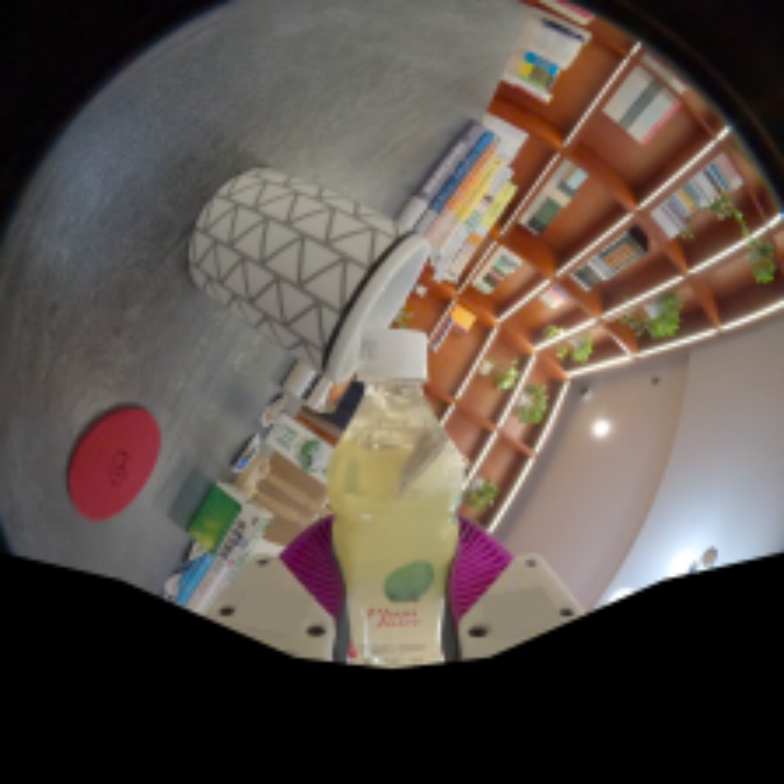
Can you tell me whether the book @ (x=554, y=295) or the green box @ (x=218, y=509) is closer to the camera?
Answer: The green box
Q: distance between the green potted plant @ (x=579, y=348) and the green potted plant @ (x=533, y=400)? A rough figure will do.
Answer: 0.62 m
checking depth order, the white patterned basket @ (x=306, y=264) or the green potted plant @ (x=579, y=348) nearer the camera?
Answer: The white patterned basket
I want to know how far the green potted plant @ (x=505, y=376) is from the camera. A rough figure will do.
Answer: 2.51 m
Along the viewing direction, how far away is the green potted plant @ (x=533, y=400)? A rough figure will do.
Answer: 2.48 m
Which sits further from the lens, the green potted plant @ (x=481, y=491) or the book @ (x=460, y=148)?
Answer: The green potted plant
